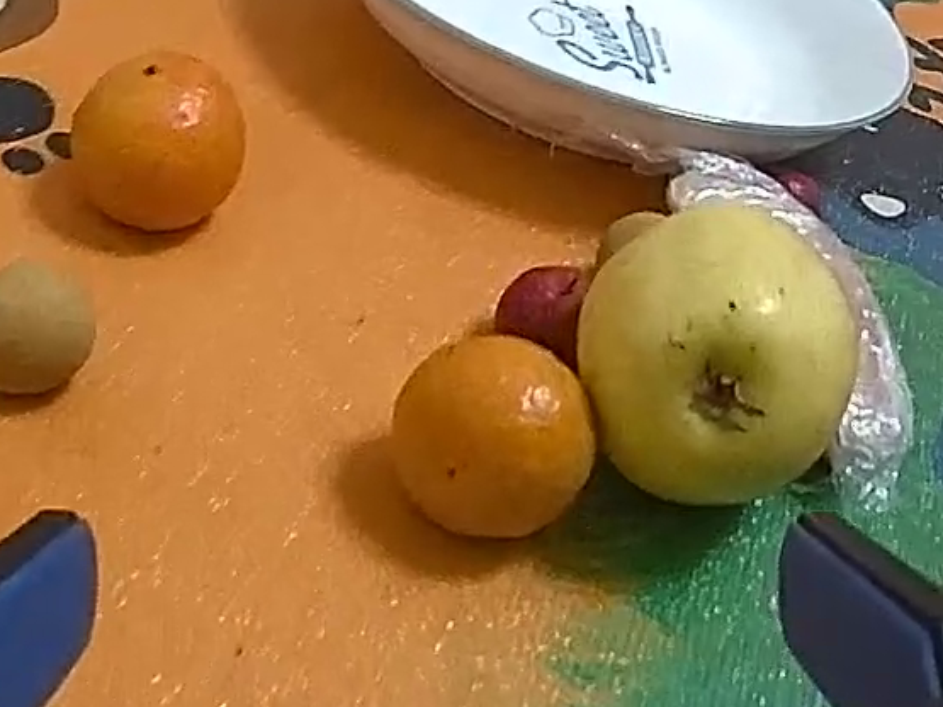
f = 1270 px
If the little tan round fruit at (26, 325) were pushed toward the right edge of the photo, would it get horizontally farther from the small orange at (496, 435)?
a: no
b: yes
a: no
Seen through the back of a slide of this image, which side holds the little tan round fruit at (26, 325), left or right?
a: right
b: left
a: right
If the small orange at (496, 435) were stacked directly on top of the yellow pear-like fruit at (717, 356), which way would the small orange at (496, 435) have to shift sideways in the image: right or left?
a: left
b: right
b: right
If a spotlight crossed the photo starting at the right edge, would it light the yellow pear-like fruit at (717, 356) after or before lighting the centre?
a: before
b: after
a: before
